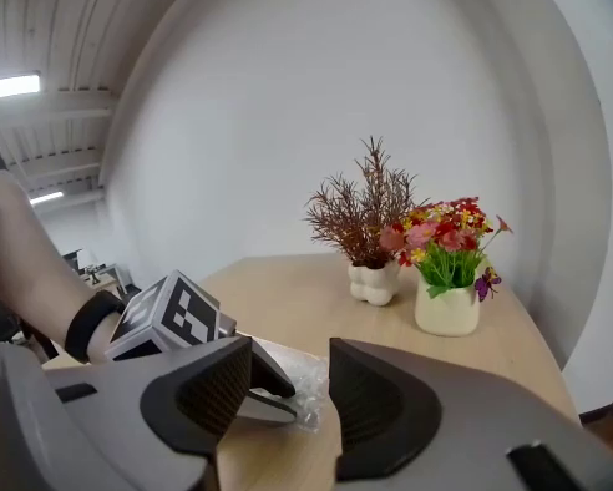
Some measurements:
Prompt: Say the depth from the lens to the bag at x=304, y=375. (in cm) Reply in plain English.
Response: Relative to the camera, the bag at x=304, y=375 sits at a depth of 23.2 cm.

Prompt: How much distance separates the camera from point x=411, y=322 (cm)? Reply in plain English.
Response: In this image, the depth of point x=411, y=322 is roughly 29.3 cm.

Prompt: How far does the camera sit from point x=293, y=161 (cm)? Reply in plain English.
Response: The distance between the lens and point x=293, y=161 is 74.0 cm.

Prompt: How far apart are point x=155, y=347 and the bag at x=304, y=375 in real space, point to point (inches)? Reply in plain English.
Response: Straight-line distance, point x=155, y=347 to the bag at x=304, y=375: 8.1 in.

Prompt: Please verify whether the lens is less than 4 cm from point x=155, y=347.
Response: No

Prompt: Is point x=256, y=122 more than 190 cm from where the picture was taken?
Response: No

